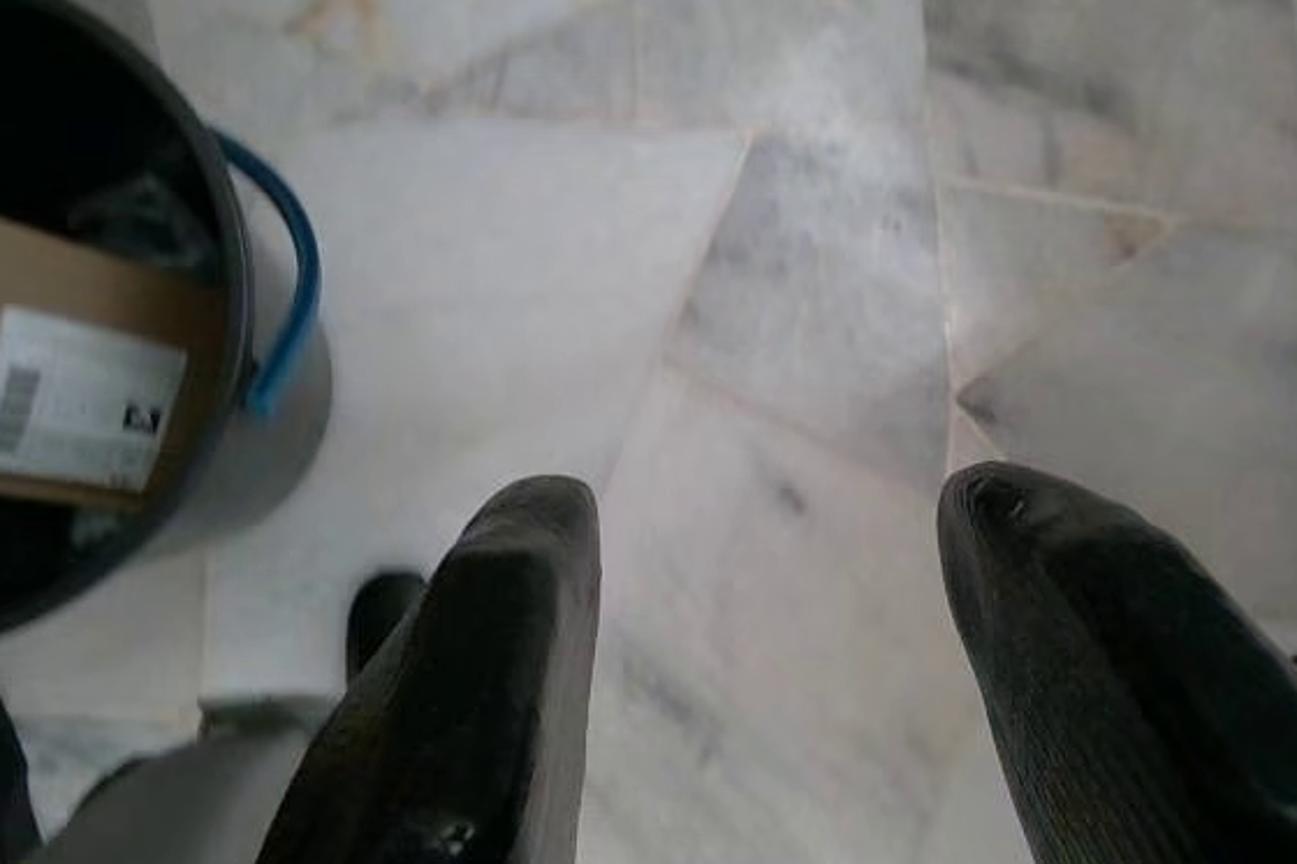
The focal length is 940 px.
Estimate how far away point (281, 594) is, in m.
0.649
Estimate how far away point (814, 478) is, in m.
0.687
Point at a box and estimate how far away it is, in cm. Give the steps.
Pixel: (70, 360)
Edges: (43, 499), (76, 246)
Size in pixels = √((76 − 43)² + (499 − 246)²) = 255 px
Real size ≈ 14.6 cm
Depth = focal length × real size ÷ size in pixels = 940 × 14.6 ÷ 255 = 53.8 cm
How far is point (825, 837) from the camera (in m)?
0.674
